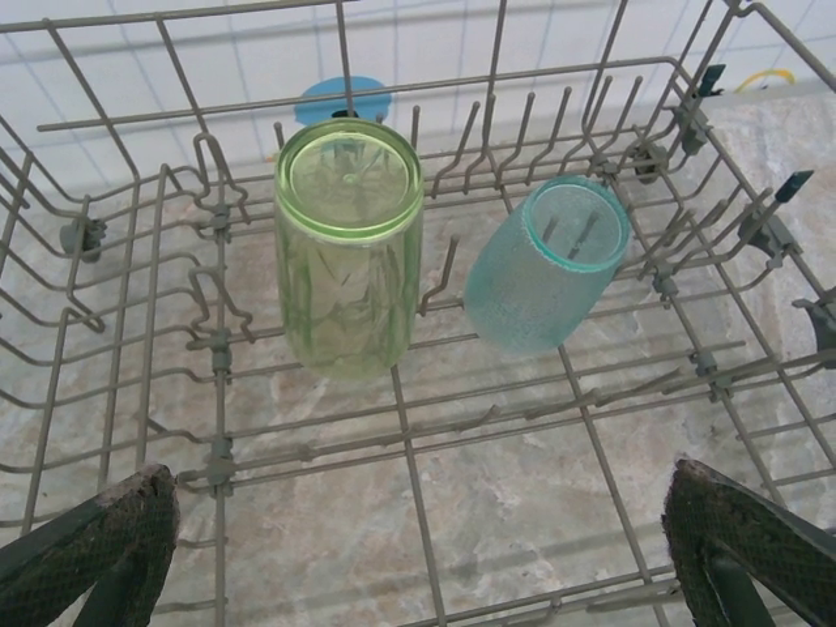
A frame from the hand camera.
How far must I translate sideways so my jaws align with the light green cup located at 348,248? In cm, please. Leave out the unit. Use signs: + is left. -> +2.9
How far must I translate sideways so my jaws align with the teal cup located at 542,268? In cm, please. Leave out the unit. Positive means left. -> -5.9
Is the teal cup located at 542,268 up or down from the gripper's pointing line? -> down
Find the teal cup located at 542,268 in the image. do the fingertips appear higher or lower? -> lower
